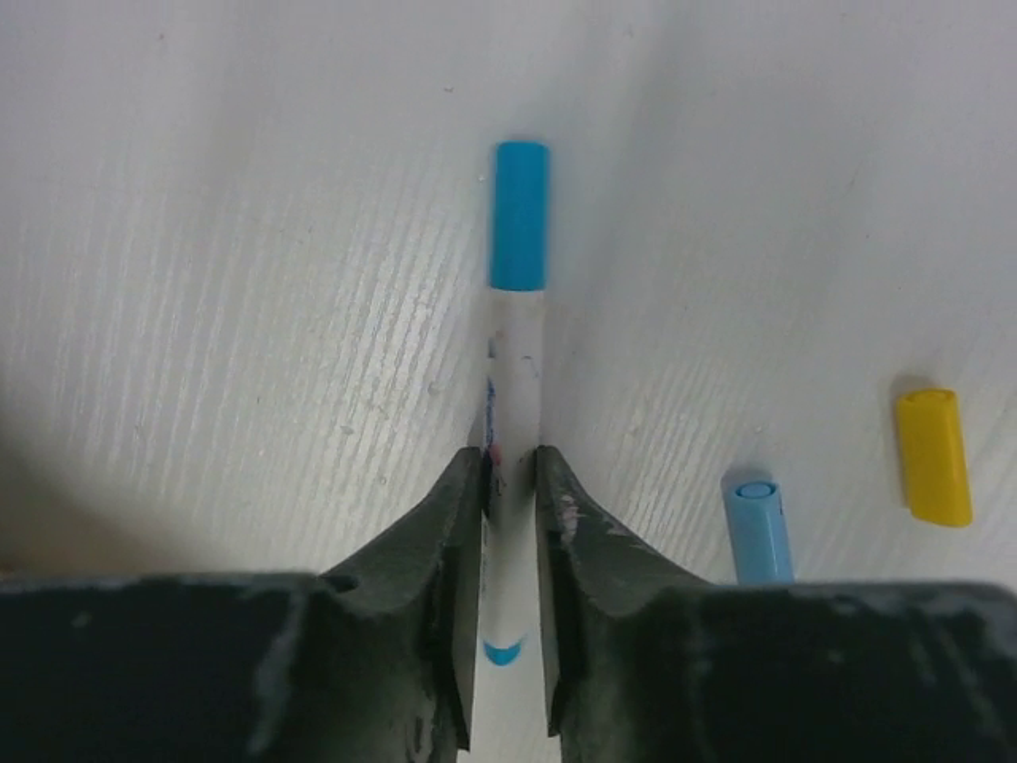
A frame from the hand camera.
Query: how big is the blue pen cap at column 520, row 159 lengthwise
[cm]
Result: ~3.1 cm.
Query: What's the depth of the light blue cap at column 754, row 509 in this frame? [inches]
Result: ~5.7 in.
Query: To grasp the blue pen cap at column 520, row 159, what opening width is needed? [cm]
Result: ~1.2 cm.
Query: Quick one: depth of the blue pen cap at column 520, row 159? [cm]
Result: ~13.2 cm.
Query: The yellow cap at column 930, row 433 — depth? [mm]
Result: ~140 mm.
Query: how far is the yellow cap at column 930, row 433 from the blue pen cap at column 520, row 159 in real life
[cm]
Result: ~11.1 cm.
